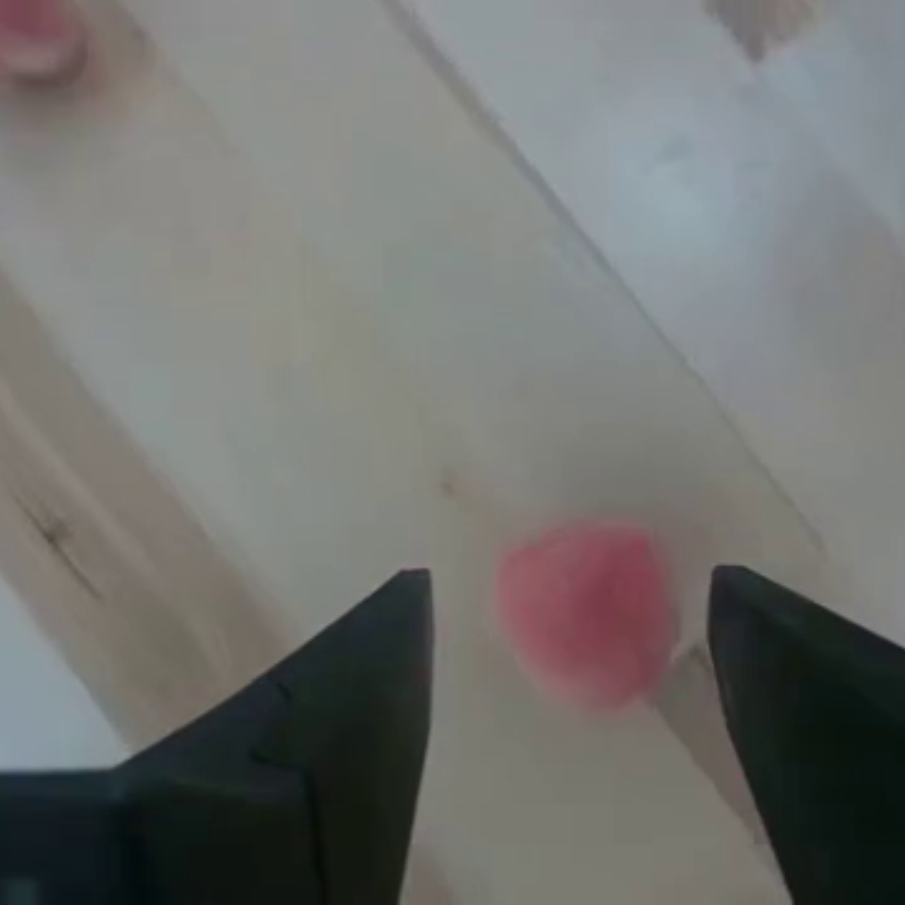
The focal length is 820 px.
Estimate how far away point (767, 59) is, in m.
0.151
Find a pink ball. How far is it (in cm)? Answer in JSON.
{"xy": [584, 602], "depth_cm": 13.8}
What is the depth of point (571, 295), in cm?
15.5
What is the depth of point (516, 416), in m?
0.156
